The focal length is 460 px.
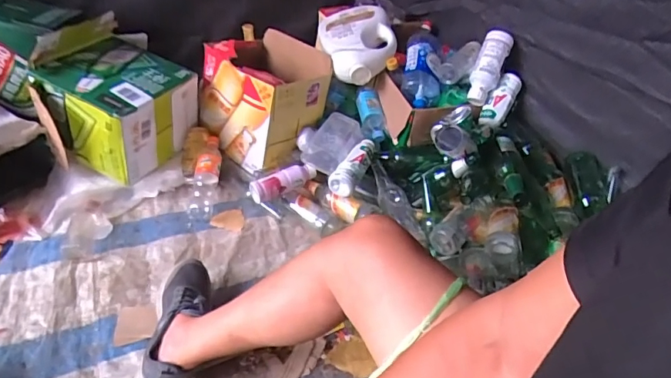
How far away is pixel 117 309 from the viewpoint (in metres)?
0.95

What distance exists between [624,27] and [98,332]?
48.64 inches

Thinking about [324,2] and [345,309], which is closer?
[345,309]

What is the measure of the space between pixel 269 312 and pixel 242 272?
39.9cm

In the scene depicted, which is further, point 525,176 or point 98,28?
point 98,28

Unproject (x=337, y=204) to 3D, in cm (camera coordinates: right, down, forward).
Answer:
(0.4, 3.7, 109.7)

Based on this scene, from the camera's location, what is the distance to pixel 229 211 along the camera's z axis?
1174mm

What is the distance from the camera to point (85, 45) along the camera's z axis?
3.798 feet

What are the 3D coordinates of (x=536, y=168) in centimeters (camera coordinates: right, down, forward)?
(46.1, -4.8, 104.8)

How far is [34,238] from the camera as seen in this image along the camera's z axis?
3.508ft

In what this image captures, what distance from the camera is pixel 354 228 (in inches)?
23.93

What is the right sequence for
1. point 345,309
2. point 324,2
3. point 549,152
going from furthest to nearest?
point 324,2, point 549,152, point 345,309

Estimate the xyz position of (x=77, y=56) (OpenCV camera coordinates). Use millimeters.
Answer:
(-628, -322, 1136)

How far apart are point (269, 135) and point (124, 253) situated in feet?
1.41

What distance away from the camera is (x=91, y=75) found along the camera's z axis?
1.10 m

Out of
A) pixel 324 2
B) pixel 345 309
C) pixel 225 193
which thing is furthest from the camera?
pixel 324 2

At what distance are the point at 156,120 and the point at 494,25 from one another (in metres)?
0.87

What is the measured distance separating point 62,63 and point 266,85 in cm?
48.5

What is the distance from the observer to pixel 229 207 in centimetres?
120.0

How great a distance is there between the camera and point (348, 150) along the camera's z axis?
115.5cm

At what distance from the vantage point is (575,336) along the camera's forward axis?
0.26 m

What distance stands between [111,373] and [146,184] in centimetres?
50.2

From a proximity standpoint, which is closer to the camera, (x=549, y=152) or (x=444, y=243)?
(x=444, y=243)
